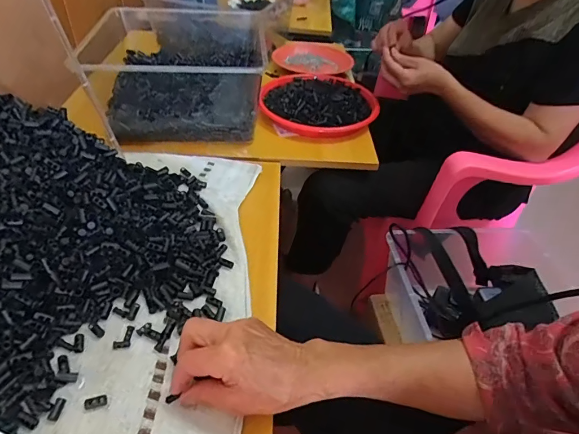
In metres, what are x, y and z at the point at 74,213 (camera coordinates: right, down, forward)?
(-0.251, -0.004, 0.462)

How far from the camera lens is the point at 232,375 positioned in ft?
1.062

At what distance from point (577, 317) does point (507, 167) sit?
45.2 cm

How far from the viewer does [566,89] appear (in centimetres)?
70.8

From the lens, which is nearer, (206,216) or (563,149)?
(206,216)

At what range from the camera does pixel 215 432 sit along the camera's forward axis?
14.01 inches

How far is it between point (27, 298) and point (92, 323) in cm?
6.7

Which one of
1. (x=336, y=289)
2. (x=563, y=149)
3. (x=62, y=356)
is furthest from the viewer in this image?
(x=336, y=289)

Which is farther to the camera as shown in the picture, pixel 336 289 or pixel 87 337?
pixel 336 289

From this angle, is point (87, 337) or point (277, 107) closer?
point (87, 337)

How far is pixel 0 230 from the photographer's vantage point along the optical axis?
41.8cm

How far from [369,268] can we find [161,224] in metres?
0.725

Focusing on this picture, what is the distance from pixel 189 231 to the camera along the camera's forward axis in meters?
0.519

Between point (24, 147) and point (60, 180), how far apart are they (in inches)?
3.38

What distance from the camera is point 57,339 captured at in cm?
40.1

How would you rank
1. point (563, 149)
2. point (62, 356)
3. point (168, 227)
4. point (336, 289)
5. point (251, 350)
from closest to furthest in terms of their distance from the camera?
point (251, 350) → point (62, 356) → point (168, 227) → point (563, 149) → point (336, 289)

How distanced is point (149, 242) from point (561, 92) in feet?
2.455

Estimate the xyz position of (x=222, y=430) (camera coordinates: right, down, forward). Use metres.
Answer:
(-0.061, 0.193, 0.356)

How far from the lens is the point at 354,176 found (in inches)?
29.50

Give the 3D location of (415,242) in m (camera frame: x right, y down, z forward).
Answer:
(0.249, 0.051, 0.779)

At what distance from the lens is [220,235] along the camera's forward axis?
1.728 feet

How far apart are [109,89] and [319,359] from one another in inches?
24.04

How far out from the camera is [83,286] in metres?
0.436
